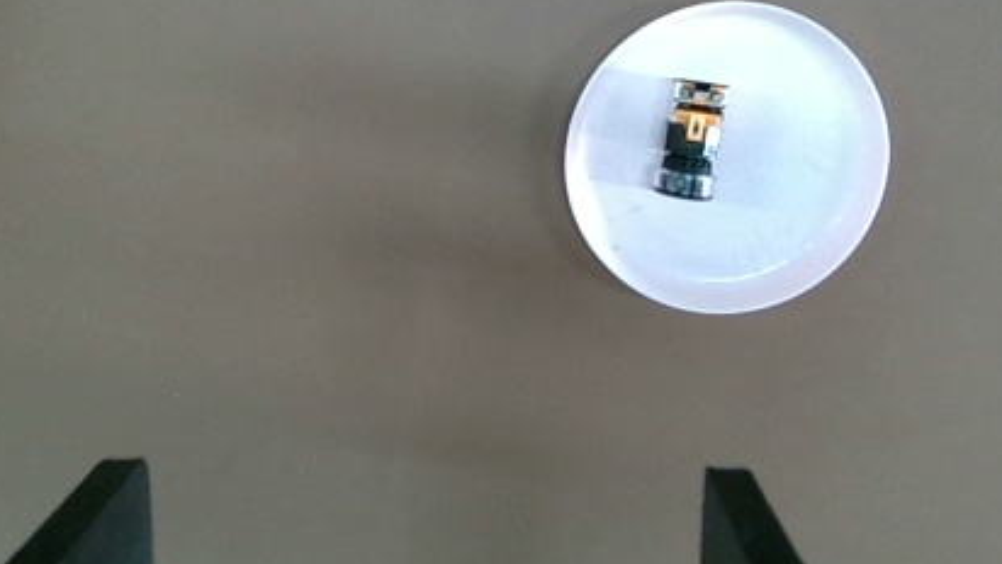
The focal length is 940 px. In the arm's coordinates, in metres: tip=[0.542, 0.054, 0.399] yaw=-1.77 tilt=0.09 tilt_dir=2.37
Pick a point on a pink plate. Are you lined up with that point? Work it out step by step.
Pink plate: pixel (784, 254)
Where the gripper would land: (506, 115)
Error right in the picture ≈ 0.166 m
Error up in the picture ≈ -0.084 m
Picture right, in the arm's axes = (cos(yaw), sin(yaw)) = (cos(-1.77), sin(-1.77)) = (-0.198, -0.980)
Picture up, in the arm's axes = (-sin(yaw), cos(yaw)) = (0.980, -0.198)
Move = error right × picture right + error up × picture up = 0.166 × (-0.198, -0.980) + (-0.084) × (0.980, -0.198) = (-0.115, -0.146) m
Goal = tip + move = (0.542, 0.054) + (-0.115, -0.146) = (0.427, -0.092) m
Distance to move = √((-0.115)² + (-0.146)²) = 0.186 m
Lined up (within 0.02 m)? 0.186 ≥ 0.02, so no
